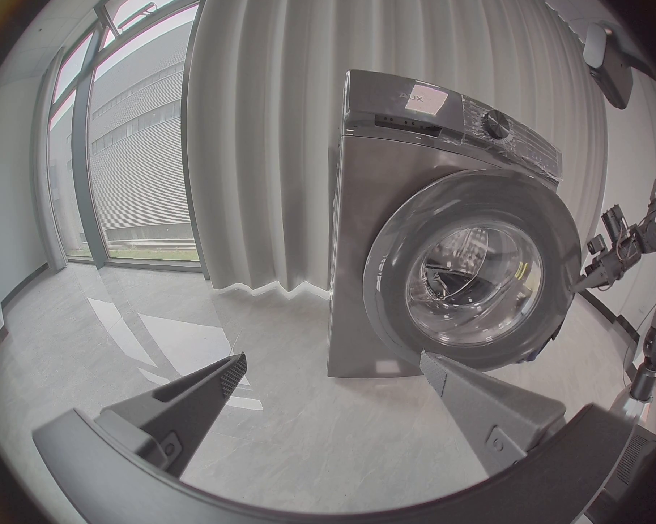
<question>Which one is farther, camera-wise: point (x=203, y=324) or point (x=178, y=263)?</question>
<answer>Point (x=178, y=263), by depth.</answer>
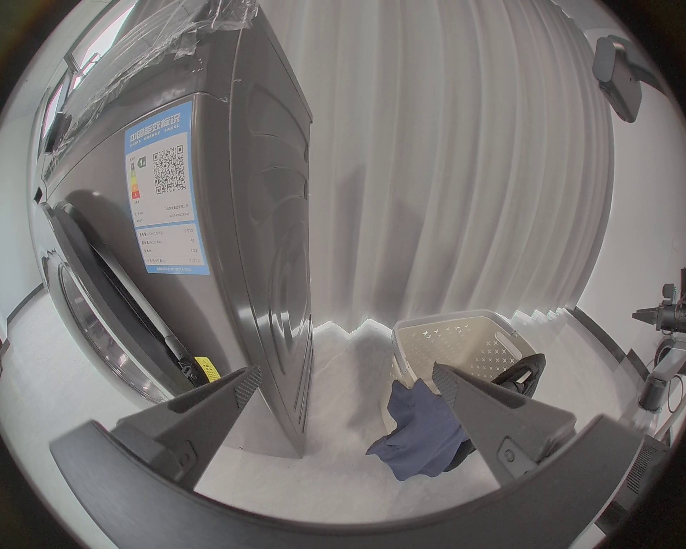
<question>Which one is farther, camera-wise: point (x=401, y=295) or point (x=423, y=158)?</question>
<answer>Point (x=401, y=295), by depth.</answer>
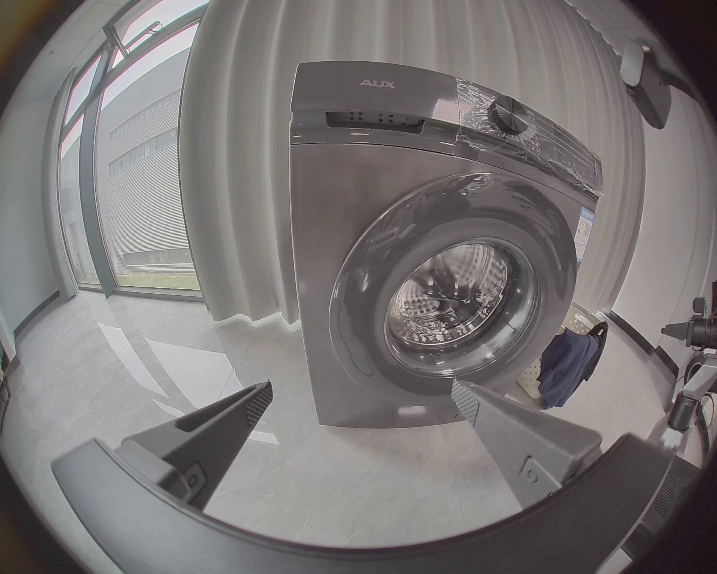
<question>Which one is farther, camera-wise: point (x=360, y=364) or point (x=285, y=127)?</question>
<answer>Point (x=285, y=127), by depth.</answer>
